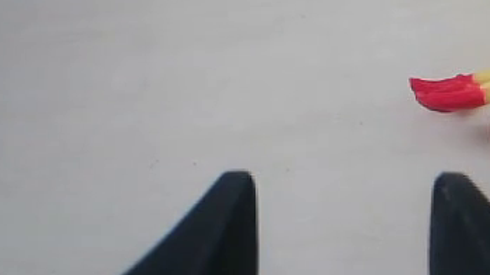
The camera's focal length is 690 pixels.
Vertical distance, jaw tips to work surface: 10.3 in
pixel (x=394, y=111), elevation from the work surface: 0.0 in
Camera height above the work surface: 14.3 in
